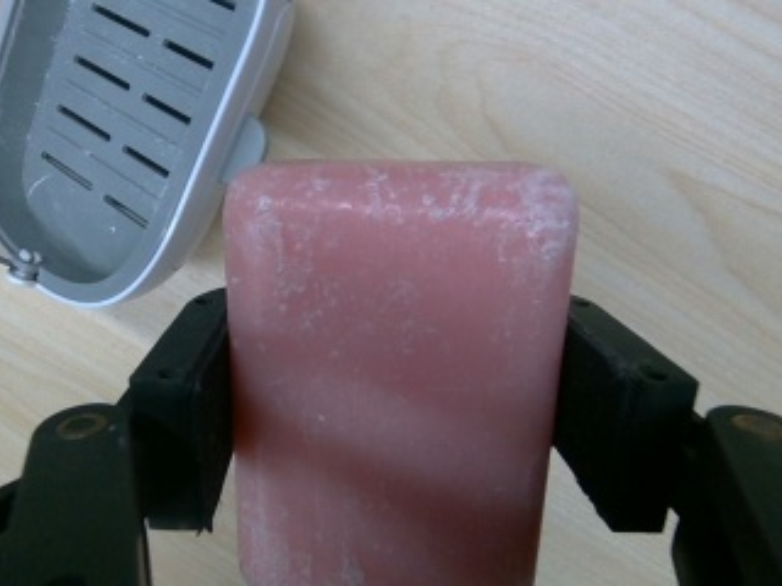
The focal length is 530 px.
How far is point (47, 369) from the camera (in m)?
0.223
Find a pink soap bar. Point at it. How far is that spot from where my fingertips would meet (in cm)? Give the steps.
Where the fingertips would meet: pixel (383, 323), depth ≈ 11.2 cm
Pink soap bar: pixel (401, 260), depth ≈ 7.1 cm
Ahead = object depth - fingertip depth = 7.1 - 11.2 = -4.1 cm
Right of the fingertips ≈ -0.1 cm
Down from the fingertips ≈ -1.1 cm
Distance = sqrt(ahead^2 + right^2 + down^2) = sqrt((-4.1)^2 + (-0.1)^2 + (-1.1)^2) = 4.2 cm
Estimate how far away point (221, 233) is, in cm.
19.8
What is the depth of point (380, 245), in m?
0.071
